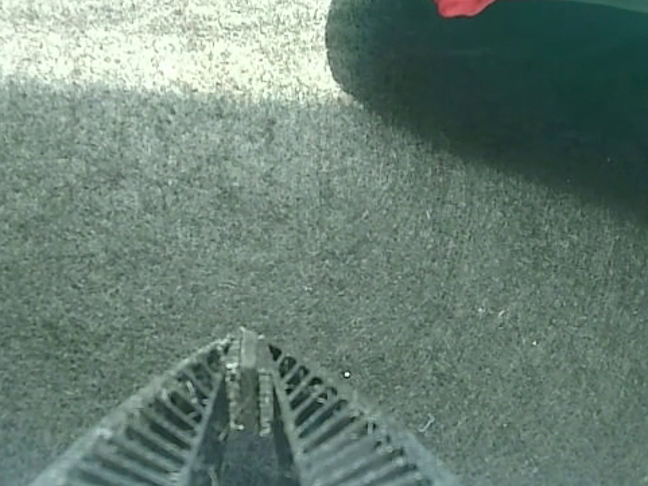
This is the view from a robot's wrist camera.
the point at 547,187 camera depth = 17.0 cm
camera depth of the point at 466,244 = 16.2 cm
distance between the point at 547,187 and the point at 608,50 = 4.8 cm
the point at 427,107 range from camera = 16.9 cm
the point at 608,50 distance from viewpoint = 18.3 cm
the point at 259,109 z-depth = 15.9 cm
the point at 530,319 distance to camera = 16.1 cm
